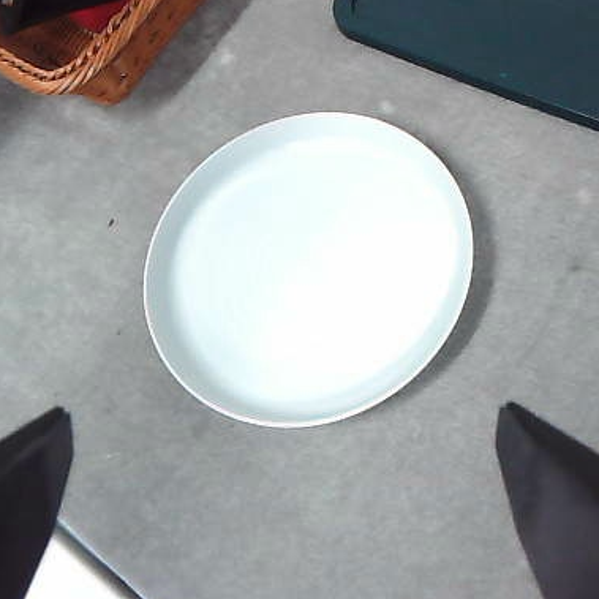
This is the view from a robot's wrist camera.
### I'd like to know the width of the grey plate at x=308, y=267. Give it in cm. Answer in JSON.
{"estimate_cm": 18.5}

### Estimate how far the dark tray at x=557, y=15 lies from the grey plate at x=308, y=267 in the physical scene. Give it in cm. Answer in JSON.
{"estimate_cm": 20.7}

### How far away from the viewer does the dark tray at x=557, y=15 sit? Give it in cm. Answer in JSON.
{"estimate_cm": 41.7}

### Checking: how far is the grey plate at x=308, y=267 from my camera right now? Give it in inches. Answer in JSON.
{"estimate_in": 15.8}

